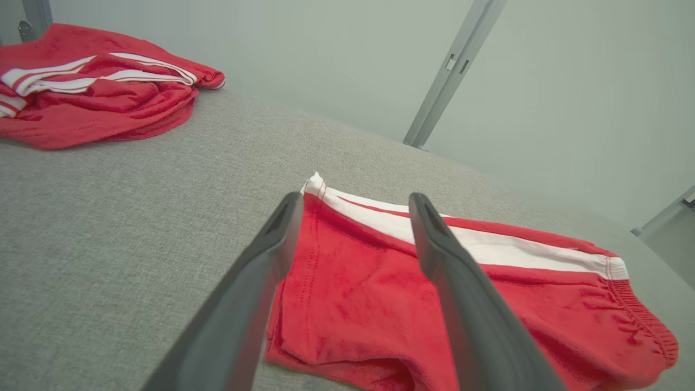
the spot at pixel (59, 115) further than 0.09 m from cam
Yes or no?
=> Yes
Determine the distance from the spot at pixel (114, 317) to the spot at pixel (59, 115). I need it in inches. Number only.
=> 7
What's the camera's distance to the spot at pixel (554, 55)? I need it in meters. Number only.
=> 0.65
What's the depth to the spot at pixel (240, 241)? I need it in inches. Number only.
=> 8
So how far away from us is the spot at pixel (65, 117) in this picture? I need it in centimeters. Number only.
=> 21
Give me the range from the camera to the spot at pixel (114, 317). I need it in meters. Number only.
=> 0.14
